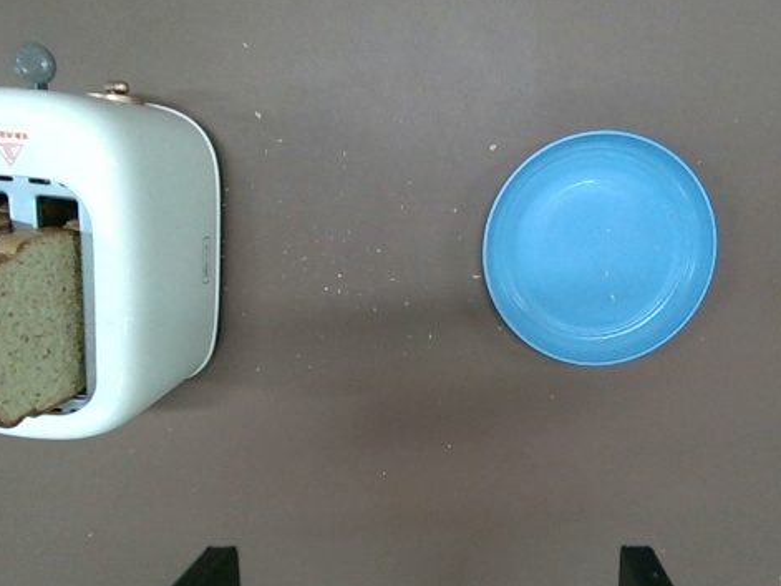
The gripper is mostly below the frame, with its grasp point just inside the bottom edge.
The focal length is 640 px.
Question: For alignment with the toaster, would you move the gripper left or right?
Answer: left

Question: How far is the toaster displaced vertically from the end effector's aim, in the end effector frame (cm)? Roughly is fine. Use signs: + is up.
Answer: 14

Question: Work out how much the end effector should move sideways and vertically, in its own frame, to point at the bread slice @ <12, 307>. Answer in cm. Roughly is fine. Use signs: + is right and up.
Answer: [-25, 5]

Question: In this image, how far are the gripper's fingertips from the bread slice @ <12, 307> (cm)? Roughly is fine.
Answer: 32

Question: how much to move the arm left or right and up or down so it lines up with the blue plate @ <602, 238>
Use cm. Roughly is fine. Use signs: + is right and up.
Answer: [12, 9]

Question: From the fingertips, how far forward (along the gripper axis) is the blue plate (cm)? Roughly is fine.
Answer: 40

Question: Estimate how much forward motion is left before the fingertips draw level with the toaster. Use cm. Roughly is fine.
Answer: 23

